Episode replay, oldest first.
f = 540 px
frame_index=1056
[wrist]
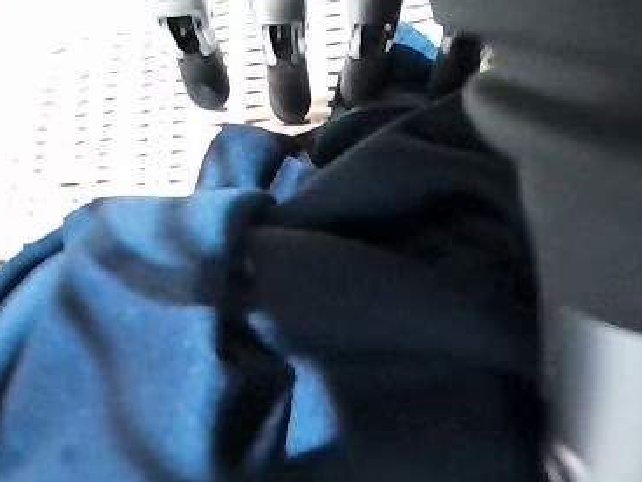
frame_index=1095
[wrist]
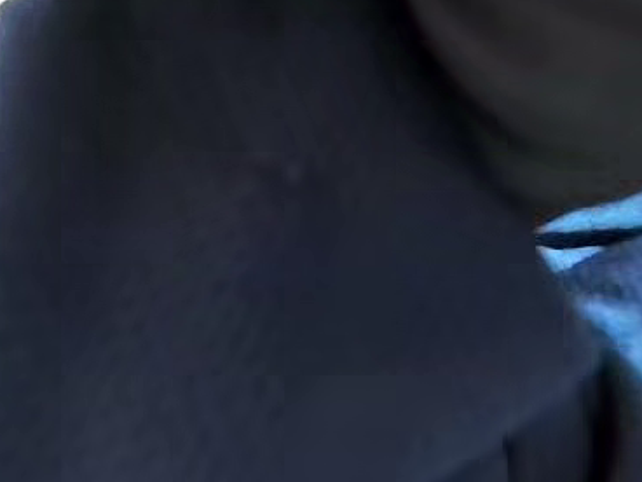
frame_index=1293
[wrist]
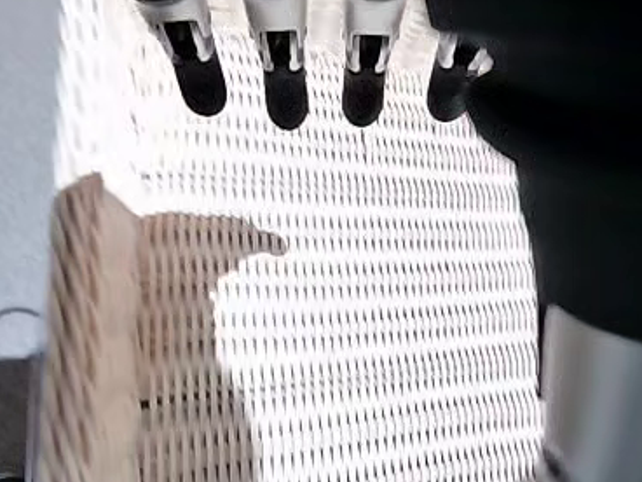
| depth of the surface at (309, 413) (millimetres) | 253 |
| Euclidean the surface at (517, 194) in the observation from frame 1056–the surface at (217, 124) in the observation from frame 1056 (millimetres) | 145 |
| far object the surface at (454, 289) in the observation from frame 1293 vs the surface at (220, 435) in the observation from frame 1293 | surface at (454, 289) in the observation from frame 1293 |
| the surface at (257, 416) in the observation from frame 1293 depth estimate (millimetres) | 242 |
